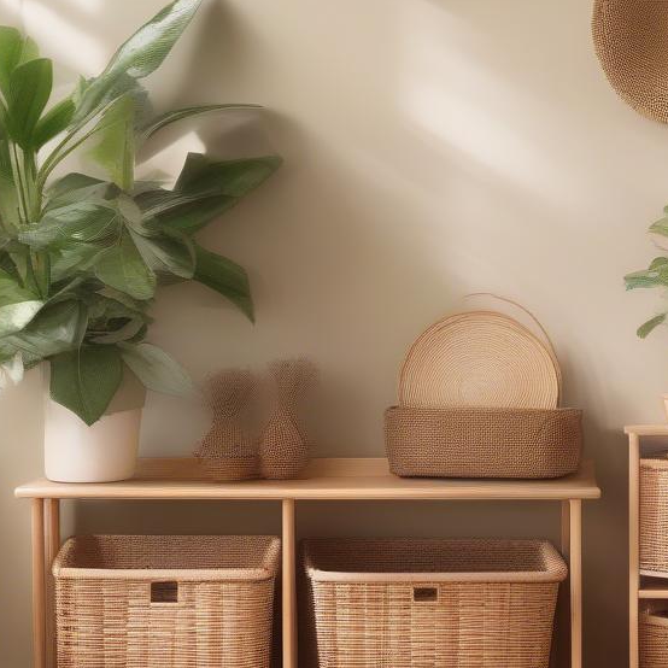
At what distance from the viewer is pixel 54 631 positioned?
3048 mm

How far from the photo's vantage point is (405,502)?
3171 mm

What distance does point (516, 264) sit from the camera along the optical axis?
3.10m

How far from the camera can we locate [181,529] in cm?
321

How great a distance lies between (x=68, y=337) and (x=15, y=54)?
0.65m

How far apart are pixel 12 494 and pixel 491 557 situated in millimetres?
1141

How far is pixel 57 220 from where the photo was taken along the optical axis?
272cm

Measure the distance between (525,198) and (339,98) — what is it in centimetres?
50

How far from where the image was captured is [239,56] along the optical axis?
3.12 m

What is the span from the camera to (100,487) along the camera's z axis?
2.86 meters

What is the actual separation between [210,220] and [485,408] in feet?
2.47

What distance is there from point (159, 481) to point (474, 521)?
0.76 m

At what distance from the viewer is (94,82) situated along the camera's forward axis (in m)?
2.88

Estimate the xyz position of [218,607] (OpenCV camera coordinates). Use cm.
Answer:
(-24, 57, 284)

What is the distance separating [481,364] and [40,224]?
104 centimetres

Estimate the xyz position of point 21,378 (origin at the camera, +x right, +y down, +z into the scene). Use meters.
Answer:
(-0.67, 0.09, 2.92)

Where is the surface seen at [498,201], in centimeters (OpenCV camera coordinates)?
(39, -31, 310)

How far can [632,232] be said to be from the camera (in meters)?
3.07
